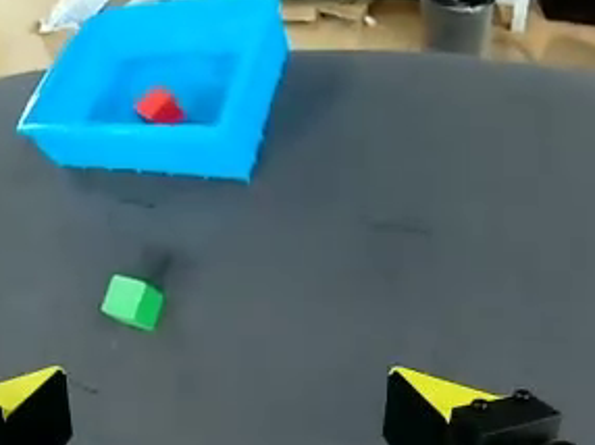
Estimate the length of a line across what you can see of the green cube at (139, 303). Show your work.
Physical size ≈ 4.3 cm
Opposite edges: (107, 290), (161, 312)
Apparent size = √((161 − 107)² + (312 − 290)²) = 58 px
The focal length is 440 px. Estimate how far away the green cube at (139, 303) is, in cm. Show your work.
Depth = focal length × physical size / apparent size = 440 × 4.3 / 58 = 32.6 cm
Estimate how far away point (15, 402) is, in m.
0.084
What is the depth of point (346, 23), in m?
1.442
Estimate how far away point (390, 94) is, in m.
0.351
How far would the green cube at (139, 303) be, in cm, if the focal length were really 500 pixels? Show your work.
Depth = focal length × physical size / apparent size = 500 × 4.3 / 58 = 37.1 cm
